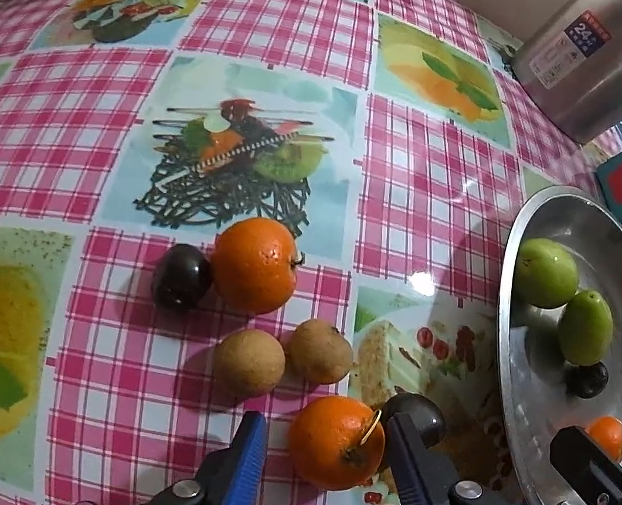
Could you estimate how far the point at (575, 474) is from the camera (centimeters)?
9 centimeters
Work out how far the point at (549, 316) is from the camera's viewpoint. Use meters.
0.19 meters
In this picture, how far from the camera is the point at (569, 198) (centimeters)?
20 centimeters
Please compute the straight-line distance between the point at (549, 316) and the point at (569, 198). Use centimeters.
8 centimeters
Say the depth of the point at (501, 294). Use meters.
0.15 meters
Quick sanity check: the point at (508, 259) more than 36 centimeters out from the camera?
no
